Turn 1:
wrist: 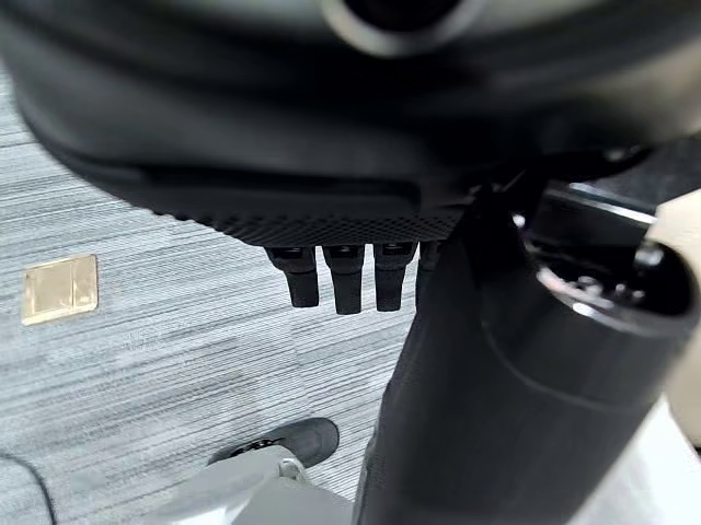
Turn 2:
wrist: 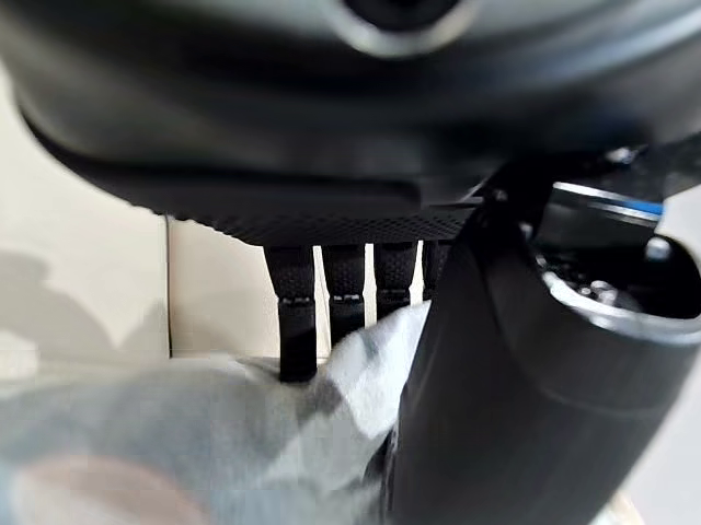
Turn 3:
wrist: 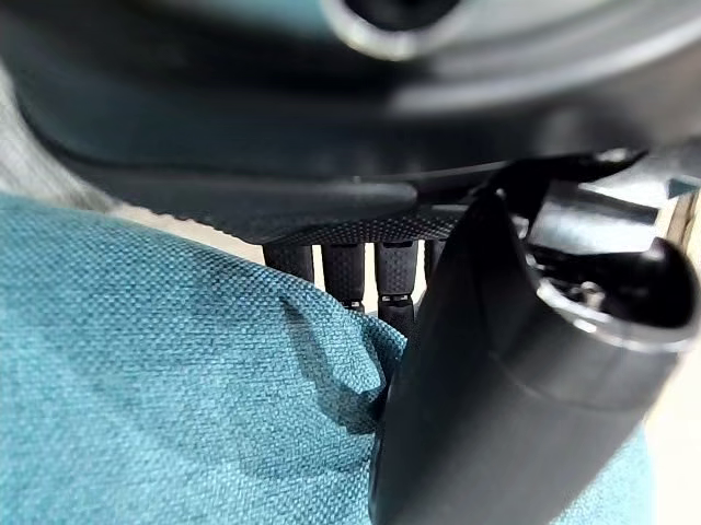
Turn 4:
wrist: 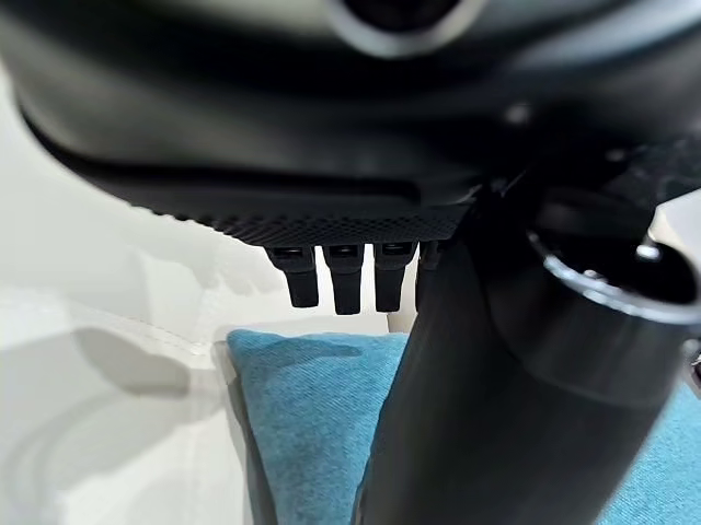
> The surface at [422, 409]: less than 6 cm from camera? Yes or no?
no
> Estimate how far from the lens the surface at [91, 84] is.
5.0 cm
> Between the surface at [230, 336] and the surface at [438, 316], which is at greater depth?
the surface at [230, 336]
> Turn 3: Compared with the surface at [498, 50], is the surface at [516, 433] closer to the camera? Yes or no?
no
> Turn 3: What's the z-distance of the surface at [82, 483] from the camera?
8.1 cm
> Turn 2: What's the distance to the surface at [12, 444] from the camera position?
11.6 cm
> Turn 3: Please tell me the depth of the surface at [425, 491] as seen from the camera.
8.0 cm
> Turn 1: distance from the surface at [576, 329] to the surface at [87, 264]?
72.3 cm
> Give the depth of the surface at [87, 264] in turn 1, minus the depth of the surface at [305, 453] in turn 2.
45.0 cm
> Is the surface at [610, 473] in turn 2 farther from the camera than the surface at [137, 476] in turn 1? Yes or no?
no
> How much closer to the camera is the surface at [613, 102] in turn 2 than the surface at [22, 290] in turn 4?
9.3 cm
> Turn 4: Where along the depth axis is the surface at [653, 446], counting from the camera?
19.5 cm
